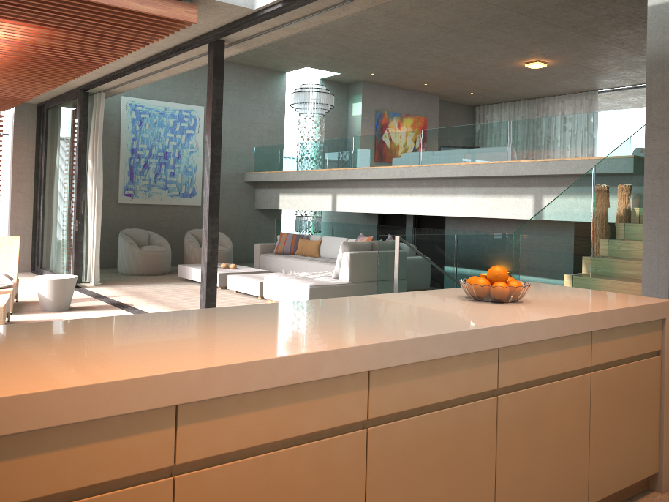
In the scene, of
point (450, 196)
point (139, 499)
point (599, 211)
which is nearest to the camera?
point (139, 499)

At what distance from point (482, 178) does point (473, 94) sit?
8058mm

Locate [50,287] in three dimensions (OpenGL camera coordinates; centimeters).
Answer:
(-326, -41, -750)

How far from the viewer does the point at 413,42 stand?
37.3ft

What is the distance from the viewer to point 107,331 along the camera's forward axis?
6.56 ft

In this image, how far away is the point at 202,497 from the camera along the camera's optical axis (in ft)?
5.43

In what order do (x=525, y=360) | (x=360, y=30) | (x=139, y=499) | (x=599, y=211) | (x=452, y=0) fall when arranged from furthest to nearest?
(x=360, y=30) > (x=452, y=0) > (x=599, y=211) > (x=525, y=360) > (x=139, y=499)

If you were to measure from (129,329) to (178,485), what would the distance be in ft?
1.95

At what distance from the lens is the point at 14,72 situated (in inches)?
293

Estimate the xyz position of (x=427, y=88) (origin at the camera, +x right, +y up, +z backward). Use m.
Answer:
(2.33, 4.05, -15.89)

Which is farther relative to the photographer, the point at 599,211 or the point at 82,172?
the point at 82,172

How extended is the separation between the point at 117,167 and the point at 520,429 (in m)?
11.1

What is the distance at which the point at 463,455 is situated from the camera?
2261 mm

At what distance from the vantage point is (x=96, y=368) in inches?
61.8

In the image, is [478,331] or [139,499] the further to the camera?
[478,331]

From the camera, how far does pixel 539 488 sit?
2.55 meters

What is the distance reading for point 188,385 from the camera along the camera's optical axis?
1.59 meters

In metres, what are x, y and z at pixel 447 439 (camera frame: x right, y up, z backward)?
(0.38, -0.62, -2.21)

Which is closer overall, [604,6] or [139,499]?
[139,499]

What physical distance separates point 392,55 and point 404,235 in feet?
19.2

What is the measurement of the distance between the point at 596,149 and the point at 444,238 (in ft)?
7.00

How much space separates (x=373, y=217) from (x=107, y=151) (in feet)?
17.9

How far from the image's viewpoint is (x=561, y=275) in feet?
20.5
